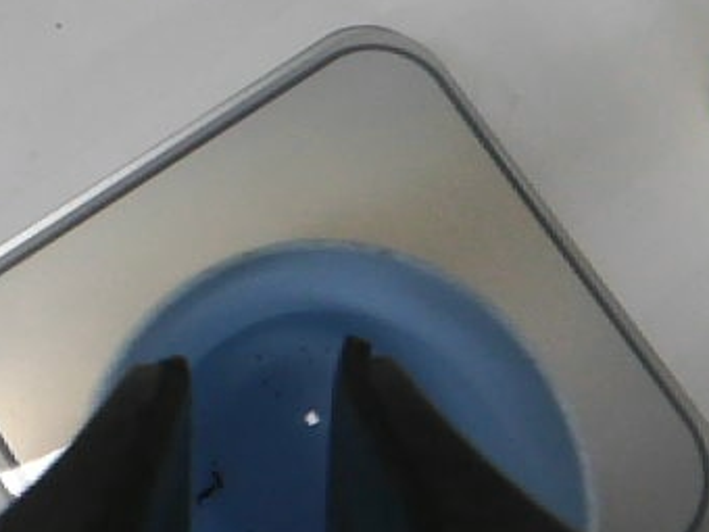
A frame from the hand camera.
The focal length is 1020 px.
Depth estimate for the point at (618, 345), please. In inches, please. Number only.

9.8

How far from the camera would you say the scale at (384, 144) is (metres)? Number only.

0.245

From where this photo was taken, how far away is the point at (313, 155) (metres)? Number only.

0.241

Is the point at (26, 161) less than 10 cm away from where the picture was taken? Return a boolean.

false

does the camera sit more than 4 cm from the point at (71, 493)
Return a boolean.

true

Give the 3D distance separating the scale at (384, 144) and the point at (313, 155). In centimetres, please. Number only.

1.7

